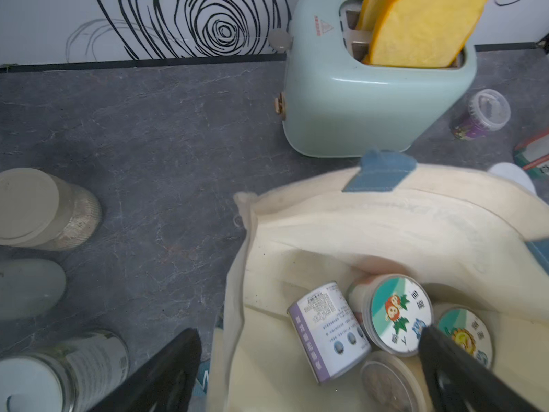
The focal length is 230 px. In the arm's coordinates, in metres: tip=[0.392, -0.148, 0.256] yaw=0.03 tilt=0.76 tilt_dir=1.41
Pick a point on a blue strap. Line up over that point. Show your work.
Blue strap: at (387, 168)
Spot straight below the gripper: (279, 294)
Gap right in the image ≈ 0.050 m
Gap up in the image ≈ 0.083 m
Image right, in the arm's axes = (cos(yaw), sin(yaw)) = (cos(0.03), sin(0.03)) = (1.000, 0.030)
Image up, in the arm's axes = (-sin(yaw), cos(yaw)) = (-0.030, 1.000)
Move = gap right × image right + gap up × image up = 0.050 × (1.000, 0.030) + 0.083 × (-0.030, 1.000) = (0.048, 0.085) m
New position = tip + move = (0.392, -0.148) + (0.048, 0.085) = (0.440, -0.063) m
Length of the move = √(0.048² + 0.085²) = 0.098 m
Lined up before moving (within 0.02 m)? 0.098 ≥ 0.02, so no
